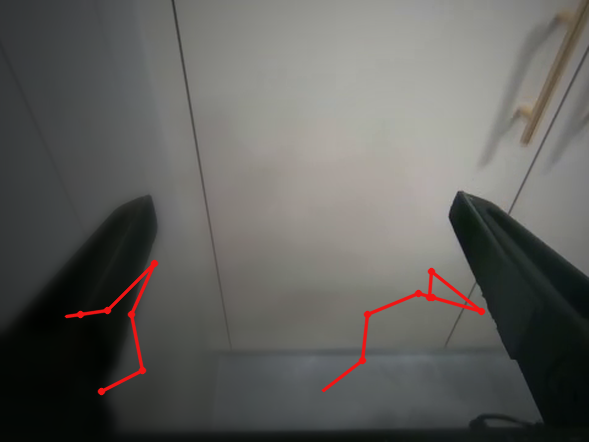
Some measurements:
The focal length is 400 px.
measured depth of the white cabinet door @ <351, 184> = 54.7 cm
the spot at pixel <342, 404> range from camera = 74.3 cm
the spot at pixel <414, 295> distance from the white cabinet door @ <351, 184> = 28.3 cm
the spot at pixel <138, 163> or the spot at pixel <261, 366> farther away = the spot at pixel <261, 366>
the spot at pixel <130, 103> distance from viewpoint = 37.7 cm
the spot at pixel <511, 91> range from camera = 46.3 cm
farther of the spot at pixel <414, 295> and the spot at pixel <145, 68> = the spot at pixel <414, 295>
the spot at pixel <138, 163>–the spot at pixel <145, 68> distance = 11.3 cm
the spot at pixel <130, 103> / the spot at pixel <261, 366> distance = 58.2 cm
